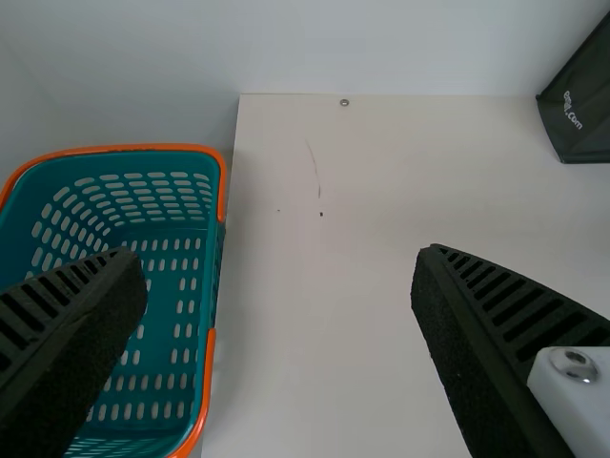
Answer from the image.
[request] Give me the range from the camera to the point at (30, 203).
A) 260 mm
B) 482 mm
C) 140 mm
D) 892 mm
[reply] B)
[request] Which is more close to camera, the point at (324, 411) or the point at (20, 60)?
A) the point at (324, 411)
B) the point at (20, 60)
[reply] A)
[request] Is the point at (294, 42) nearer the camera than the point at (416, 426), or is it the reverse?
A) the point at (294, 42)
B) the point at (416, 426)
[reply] B)
